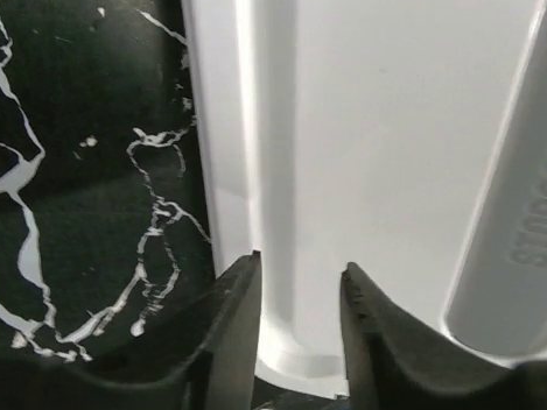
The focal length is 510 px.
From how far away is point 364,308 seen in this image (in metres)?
0.099

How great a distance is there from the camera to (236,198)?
192mm

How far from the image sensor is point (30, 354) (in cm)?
19.4

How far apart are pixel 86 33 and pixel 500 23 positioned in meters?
0.107

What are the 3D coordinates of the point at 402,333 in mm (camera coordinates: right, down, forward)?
(22, 22, 84)

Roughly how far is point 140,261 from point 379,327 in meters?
0.127

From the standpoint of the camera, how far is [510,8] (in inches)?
4.49

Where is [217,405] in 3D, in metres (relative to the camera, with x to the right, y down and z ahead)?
(-0.007, 0.027, 0.068)

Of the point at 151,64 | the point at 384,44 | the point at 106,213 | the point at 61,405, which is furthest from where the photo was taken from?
the point at 106,213

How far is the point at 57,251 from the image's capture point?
0.174 metres

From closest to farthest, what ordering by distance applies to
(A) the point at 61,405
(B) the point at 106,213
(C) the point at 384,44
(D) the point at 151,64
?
(A) the point at 61,405 < (C) the point at 384,44 < (D) the point at 151,64 < (B) the point at 106,213

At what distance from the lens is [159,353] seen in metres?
0.075

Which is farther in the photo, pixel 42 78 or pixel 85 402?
pixel 42 78

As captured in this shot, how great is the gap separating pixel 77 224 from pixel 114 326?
56mm

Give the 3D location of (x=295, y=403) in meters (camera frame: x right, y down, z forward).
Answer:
(0.015, 0.132, 0.335)

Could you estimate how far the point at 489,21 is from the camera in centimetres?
11.6

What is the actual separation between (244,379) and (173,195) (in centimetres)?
9.6

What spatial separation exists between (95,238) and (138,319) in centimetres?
5.0

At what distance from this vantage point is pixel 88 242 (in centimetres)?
17.8

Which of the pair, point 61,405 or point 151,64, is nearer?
point 61,405

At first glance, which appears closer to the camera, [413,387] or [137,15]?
[413,387]

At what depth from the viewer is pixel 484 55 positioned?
4.77 inches

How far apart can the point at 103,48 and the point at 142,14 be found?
0.048 ft
